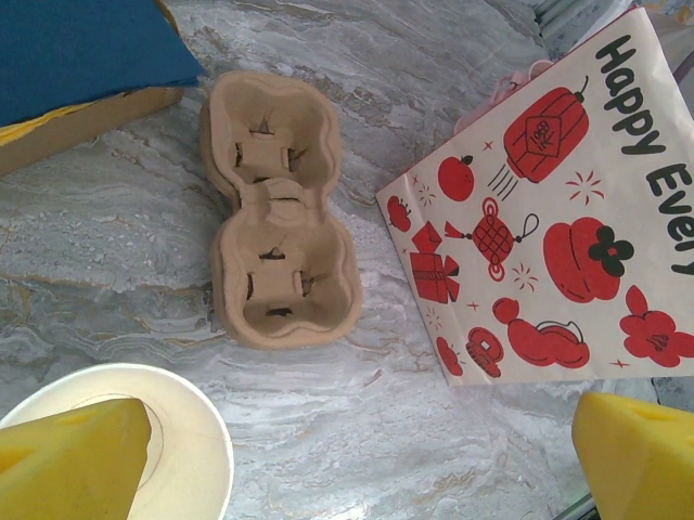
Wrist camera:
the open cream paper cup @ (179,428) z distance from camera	22.6 cm
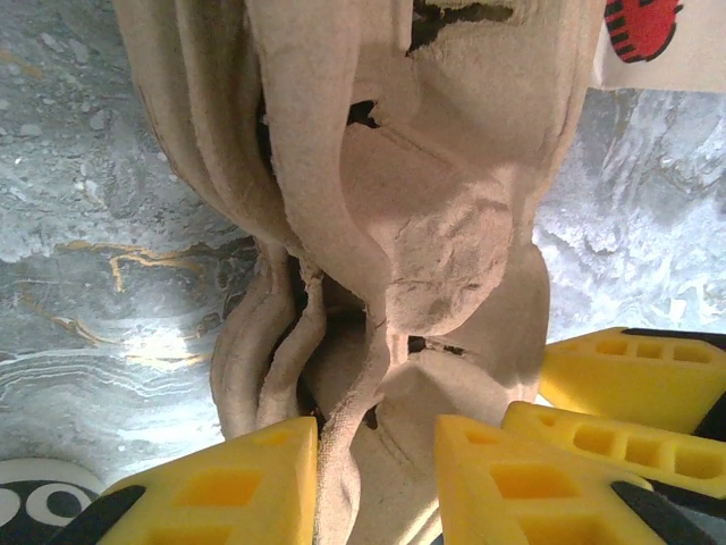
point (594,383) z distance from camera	15.9 cm
